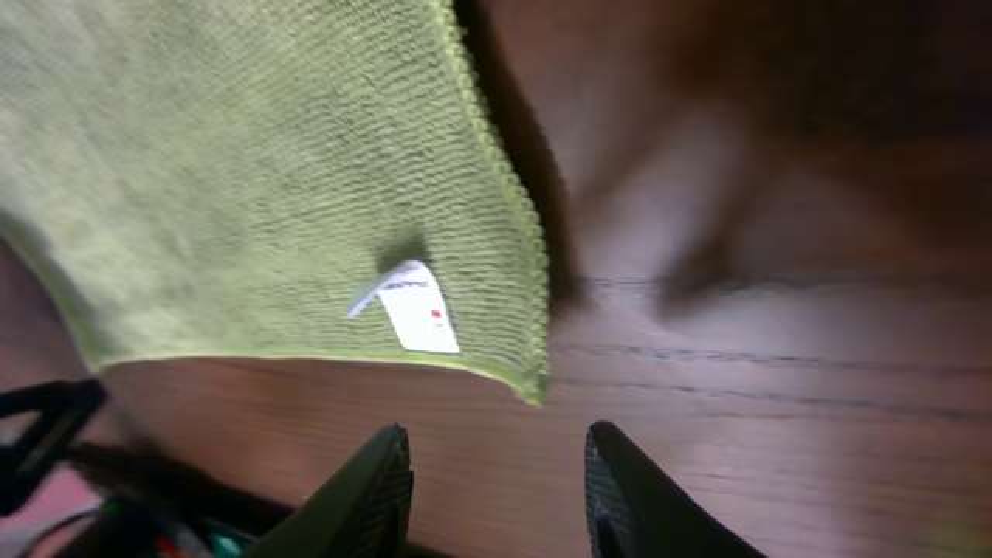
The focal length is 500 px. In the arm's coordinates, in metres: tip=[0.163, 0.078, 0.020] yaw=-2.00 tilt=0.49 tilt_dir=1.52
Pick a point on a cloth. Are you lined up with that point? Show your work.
Cloth: at (253, 154)
Spot straight below the gripper: (558, 344)
Gap right in the picture ≈ -0.092 m
Gap up in the picture ≈ 0.032 m
Picture right, in the arm's axes = (cos(yaw), sin(yaw)) = (cos(-2.00), sin(-2.00)) = (-0.416, -0.909)
Picture up, in the arm's axes = (-sin(yaw), cos(yaw)) = (0.909, -0.416)
Move = gap right · picture right + gap up · picture up = -0.092 · (-0.416, -0.909) + 0.032 · (0.909, -0.416) = (0.067, 0.070) m
Goal = tip + move = (0.163, 0.078) + (0.067, 0.070) = (0.230, 0.148) m
Length of the move = √(0.067² + 0.070²) = 0.097 m
Lined up (within 0.02 m)? 0.097 ≥ 0.02, so no
